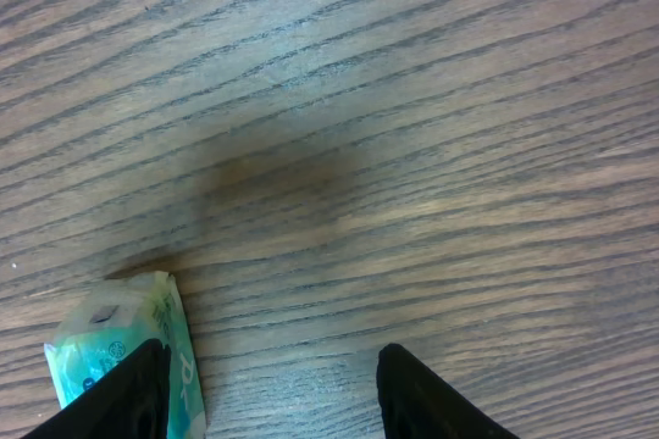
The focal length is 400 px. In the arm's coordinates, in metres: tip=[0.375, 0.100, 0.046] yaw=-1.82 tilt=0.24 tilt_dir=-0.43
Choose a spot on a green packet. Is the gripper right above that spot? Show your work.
Green packet: pixel (129, 312)
Where the gripper would land: (278, 285)
Offset right in the image ≈ -0.042 m
Offset up in the image ≈ 0.005 m, ignoring height (the point only appears below the landing spot because of the viewpoint)
Image right, in the arm's axes = (cos(yaw), sin(yaw)) = (cos(-1.82), sin(-1.82)) = (-0.247, -0.969)
Image up, in the arm's axes = (-sin(yaw), cos(yaw)) = (0.969, -0.247)
Move = offset right · image right + offset up · image up = -0.042 · (-0.247, -0.969) + 0.005 · (0.969, -0.247) = (0.015, 0.039) m
New position = tip + move = (0.375, 0.100) + (0.015, 0.039) = (0.390, 0.139) m
Length of the move = √(0.015² + 0.039²) = 0.042 m
Lined up (within 0.02 m)? 0.042 ≥ 0.02, so no
